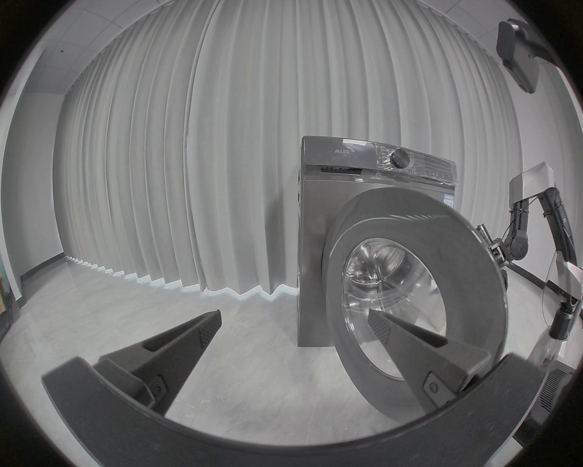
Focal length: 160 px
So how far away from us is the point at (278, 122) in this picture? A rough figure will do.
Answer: Estimated at 31 in.
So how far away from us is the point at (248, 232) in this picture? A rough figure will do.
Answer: Estimated at 36 in.
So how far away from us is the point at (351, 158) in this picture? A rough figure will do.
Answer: Estimated at 16 in.
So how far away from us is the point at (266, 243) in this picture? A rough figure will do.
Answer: Estimated at 35 in.
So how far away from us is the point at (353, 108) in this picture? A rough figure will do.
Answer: Estimated at 30 in.
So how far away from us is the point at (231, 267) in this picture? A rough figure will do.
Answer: Estimated at 38 in.
